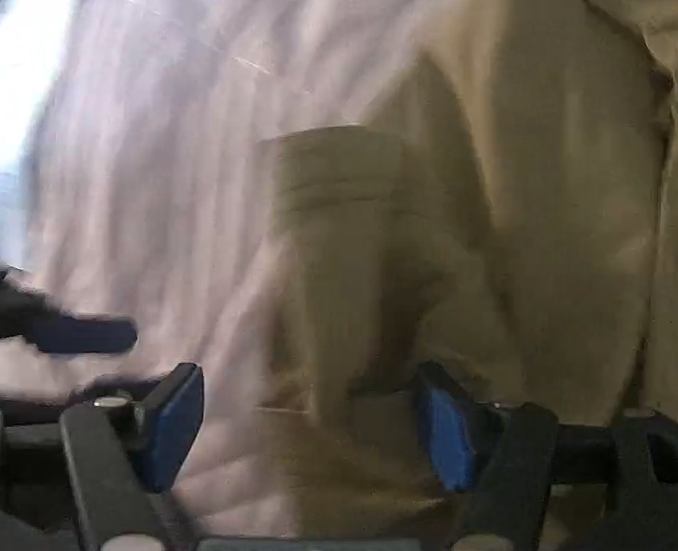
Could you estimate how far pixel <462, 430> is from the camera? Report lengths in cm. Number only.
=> 9.6
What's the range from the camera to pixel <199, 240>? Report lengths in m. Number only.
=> 0.273
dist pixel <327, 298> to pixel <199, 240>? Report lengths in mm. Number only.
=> 151
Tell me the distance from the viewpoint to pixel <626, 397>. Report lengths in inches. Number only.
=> 5.0
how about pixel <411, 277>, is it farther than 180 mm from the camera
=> No
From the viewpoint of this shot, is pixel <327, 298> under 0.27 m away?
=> Yes
